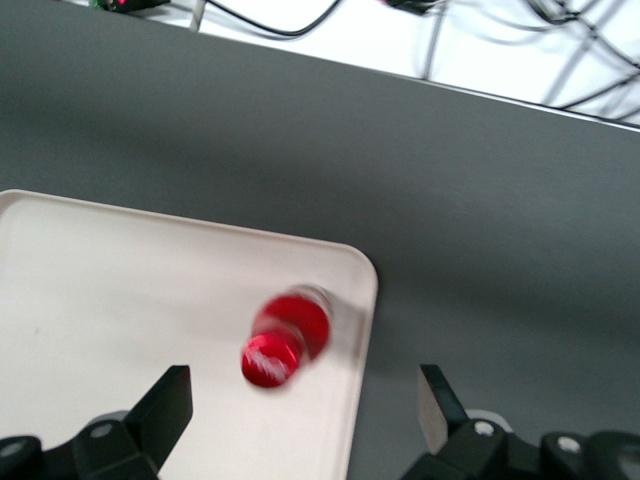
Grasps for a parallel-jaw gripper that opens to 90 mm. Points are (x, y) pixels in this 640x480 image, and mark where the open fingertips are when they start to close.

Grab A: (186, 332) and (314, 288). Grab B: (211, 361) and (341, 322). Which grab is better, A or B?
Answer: B

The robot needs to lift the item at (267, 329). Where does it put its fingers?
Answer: [[242, 299], [315, 391]]

